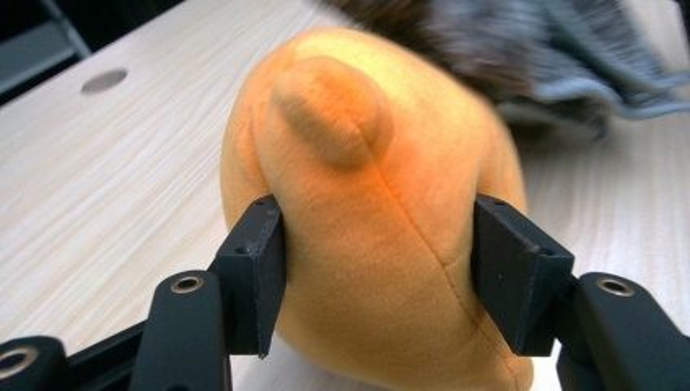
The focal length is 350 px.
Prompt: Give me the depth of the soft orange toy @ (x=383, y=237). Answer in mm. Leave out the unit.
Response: 77

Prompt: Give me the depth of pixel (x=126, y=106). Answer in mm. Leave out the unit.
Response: 333

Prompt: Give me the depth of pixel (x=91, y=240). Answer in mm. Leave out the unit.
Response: 221

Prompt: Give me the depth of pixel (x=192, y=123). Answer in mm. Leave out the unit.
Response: 295

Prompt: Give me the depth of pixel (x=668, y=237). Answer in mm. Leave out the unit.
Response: 165

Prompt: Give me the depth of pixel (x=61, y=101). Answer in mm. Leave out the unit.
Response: 362

